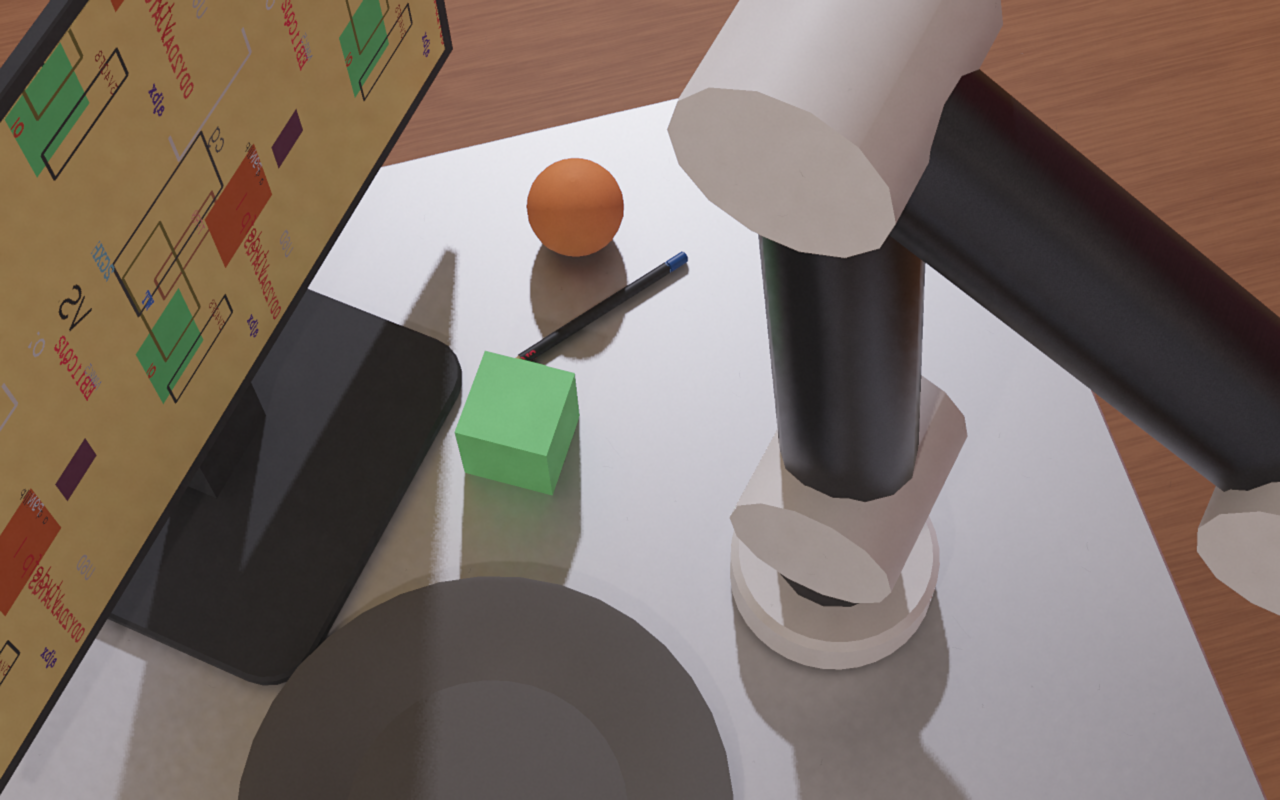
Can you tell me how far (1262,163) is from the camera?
6.587ft

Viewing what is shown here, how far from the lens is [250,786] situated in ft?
3.08

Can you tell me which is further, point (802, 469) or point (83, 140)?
point (802, 469)

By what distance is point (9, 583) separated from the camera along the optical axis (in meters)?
0.82

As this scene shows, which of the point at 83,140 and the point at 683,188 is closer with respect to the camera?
the point at 83,140

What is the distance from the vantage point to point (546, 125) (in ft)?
6.73

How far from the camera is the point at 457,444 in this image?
1.00 m

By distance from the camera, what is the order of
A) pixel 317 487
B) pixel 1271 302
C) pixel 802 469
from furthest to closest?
pixel 1271 302
pixel 317 487
pixel 802 469

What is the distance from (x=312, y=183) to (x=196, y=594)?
8.98 inches

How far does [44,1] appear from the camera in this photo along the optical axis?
7.035 feet

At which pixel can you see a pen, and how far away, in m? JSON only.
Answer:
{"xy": [603, 307], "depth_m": 1.071}

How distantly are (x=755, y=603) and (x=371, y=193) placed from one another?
355mm

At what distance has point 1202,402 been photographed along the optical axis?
0.66m

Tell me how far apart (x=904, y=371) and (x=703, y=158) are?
0.570ft

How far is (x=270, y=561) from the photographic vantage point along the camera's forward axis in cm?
100.1

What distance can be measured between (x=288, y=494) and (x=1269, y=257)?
4.205 feet

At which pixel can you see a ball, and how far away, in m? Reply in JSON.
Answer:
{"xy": [575, 206], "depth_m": 1.049}

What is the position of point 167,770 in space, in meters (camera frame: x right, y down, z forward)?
(-0.244, 0.191, 0.961)

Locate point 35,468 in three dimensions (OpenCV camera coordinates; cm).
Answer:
(-25.9, 2.9, 80.0)
